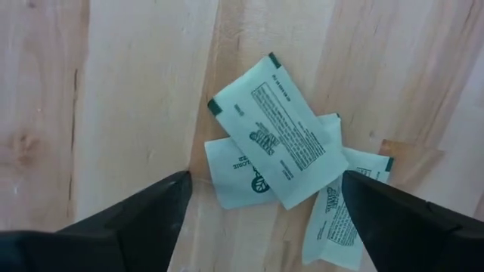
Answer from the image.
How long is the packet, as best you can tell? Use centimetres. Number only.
6.3
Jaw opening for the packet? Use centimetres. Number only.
3.4
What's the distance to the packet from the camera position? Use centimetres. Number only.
10.4
